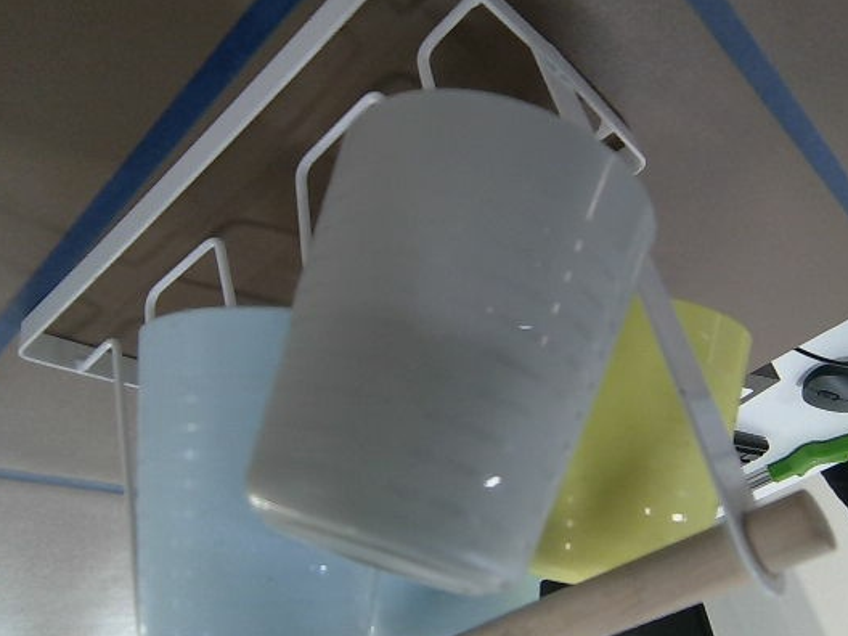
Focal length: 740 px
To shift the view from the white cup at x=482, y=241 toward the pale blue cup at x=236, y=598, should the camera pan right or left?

left

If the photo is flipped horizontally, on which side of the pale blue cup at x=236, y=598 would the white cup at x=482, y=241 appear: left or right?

left

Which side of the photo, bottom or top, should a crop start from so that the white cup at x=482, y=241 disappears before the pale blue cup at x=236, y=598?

top

